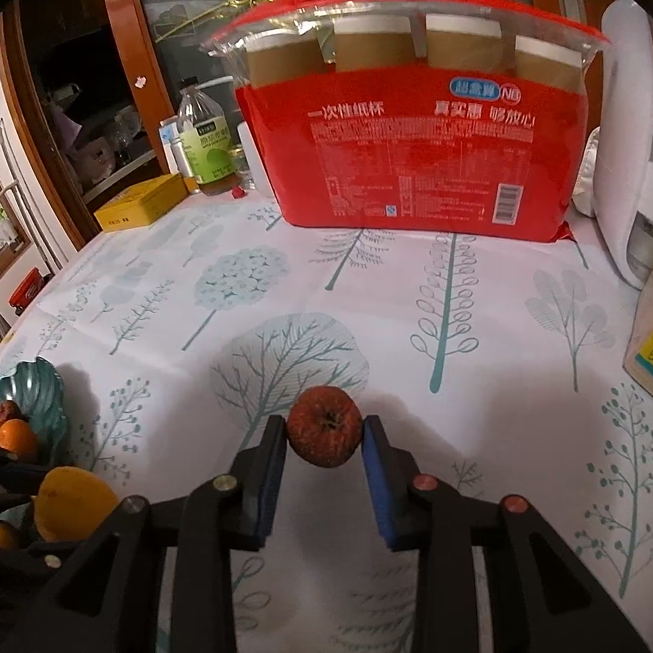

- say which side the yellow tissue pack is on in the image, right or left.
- Left
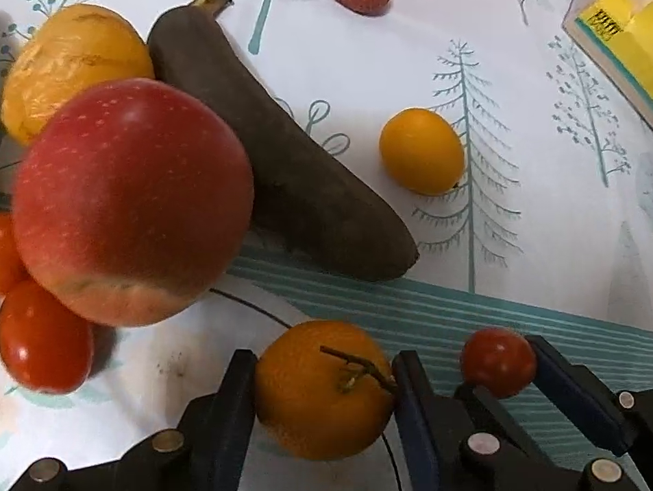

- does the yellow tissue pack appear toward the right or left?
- Right
